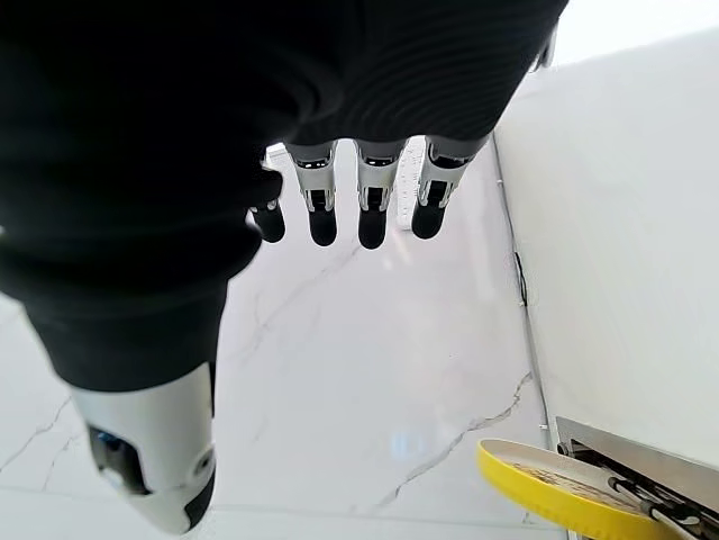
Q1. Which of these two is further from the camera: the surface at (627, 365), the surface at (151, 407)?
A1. the surface at (627, 365)

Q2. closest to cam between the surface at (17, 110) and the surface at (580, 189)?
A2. the surface at (17, 110)

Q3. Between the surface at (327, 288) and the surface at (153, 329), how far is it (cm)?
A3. 76.6 cm

